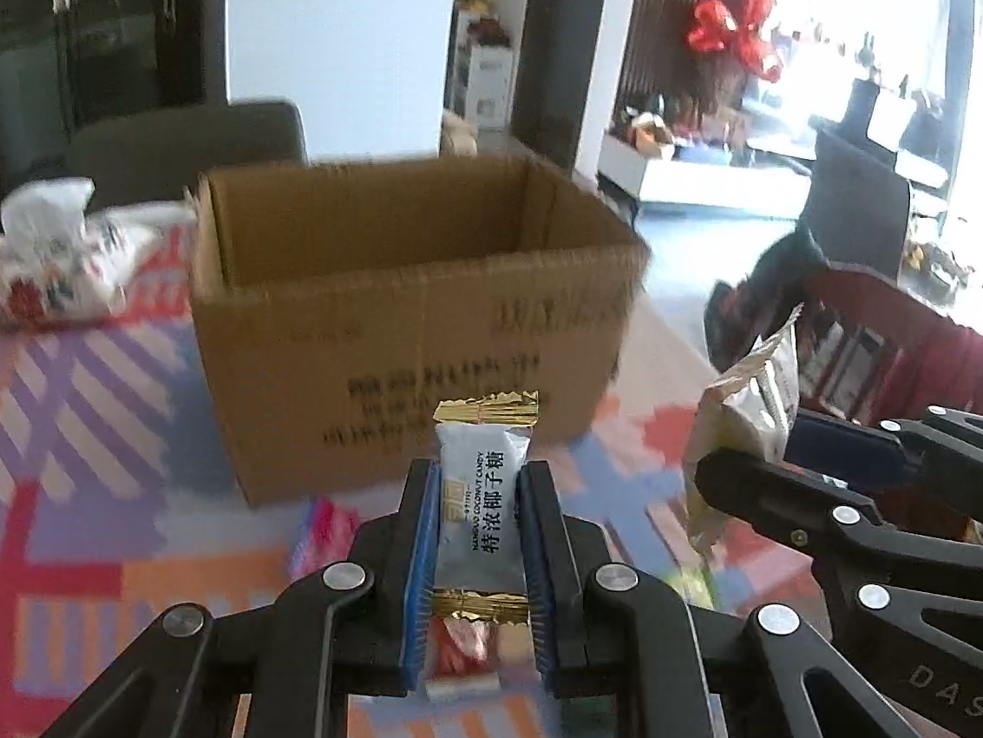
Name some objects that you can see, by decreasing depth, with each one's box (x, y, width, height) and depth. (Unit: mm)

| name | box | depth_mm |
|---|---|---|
| white cabinet | [450, 44, 64, 84] | 3337 |
| red balloon | [733, 31, 50, 51] | 2025 |
| dark gray chair | [801, 132, 110, 149] | 1120 |
| dark gray chair | [66, 101, 239, 108] | 607 |
| red chair | [798, 265, 153, 157] | 533 |
| cardboard box | [192, 157, 456, 347] | 217 |
| red snack packet | [425, 616, 75, 84] | 217 |

